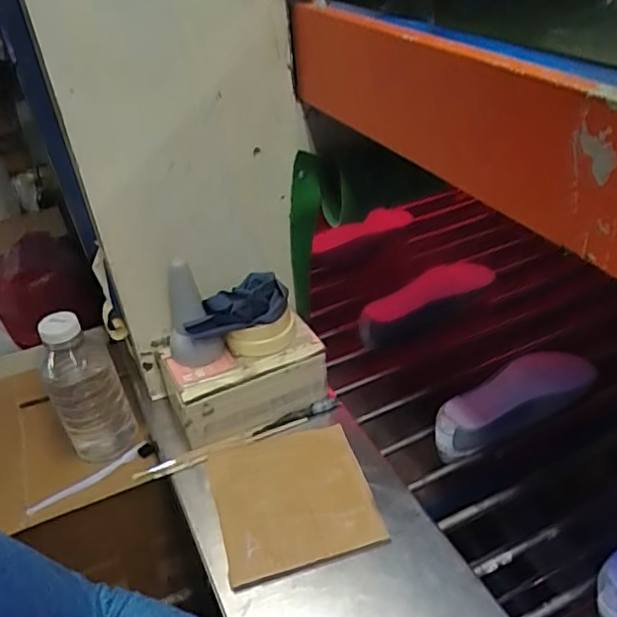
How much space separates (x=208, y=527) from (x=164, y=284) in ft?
1.66

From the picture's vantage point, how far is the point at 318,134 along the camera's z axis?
0.75 meters

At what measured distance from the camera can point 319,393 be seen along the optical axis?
79.5 centimetres

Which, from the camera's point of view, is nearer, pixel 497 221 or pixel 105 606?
pixel 105 606

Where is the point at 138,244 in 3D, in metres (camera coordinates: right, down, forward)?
(-0.280, -0.105, 0.996)

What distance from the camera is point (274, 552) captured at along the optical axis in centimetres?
63.1

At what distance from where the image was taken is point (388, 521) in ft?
2.17

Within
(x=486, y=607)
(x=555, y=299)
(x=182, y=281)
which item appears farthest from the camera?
(x=555, y=299)

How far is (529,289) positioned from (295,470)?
2.278ft

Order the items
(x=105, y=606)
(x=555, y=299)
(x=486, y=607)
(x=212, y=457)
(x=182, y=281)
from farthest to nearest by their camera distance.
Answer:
(x=555, y=299) → (x=182, y=281) → (x=212, y=457) → (x=486, y=607) → (x=105, y=606)

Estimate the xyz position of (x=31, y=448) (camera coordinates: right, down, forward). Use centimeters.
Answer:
(-46.7, 23.5, 101.4)

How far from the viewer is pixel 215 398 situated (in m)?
0.73

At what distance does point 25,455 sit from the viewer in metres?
1.02

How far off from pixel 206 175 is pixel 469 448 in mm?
491

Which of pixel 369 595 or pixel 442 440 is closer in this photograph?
pixel 369 595

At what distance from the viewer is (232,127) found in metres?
0.71

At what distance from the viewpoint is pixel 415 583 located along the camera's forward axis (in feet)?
1.96

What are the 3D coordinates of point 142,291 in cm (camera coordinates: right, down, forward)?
(-30.7, -3.2, 111.9)

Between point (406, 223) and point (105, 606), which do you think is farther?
point (406, 223)

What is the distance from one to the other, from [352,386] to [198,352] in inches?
10.27

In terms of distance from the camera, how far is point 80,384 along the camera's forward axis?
815 mm

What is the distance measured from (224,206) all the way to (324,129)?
0.19 m

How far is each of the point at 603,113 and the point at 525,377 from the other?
0.57m
